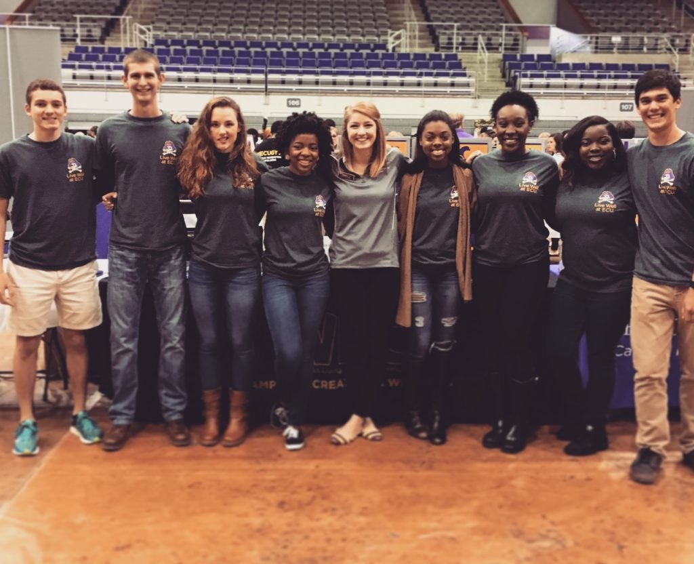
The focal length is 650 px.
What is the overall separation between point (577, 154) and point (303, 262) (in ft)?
4.08

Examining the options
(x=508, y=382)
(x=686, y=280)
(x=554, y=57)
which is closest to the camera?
(x=686, y=280)

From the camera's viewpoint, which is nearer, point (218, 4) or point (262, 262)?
point (262, 262)

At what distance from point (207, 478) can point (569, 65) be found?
14.8 meters

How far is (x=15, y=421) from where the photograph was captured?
10.6ft

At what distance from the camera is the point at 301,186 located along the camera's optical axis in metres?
2.82

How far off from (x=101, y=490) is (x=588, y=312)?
83.6 inches

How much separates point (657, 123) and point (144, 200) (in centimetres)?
210

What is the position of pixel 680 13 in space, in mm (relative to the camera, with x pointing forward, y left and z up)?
(18969, -9756, 7855)

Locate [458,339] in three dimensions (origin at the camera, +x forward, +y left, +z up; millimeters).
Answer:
(3148, -541, -281)

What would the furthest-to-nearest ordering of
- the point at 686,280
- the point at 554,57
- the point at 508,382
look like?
1. the point at 554,57
2. the point at 508,382
3. the point at 686,280

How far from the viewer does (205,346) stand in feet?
9.59

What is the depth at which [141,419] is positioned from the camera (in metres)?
3.24

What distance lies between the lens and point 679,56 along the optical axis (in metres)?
16.2

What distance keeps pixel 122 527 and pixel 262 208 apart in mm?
1384

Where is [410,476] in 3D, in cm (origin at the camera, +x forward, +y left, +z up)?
(268, -26, -81)

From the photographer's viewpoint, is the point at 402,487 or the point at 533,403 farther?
the point at 533,403

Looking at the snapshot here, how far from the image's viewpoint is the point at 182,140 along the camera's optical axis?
2.83m

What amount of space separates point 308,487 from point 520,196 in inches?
58.2

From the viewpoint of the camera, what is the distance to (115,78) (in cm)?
1291

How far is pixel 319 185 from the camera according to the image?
2.85 metres

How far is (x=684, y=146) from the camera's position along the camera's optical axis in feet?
8.21

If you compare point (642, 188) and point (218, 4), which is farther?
point (218, 4)
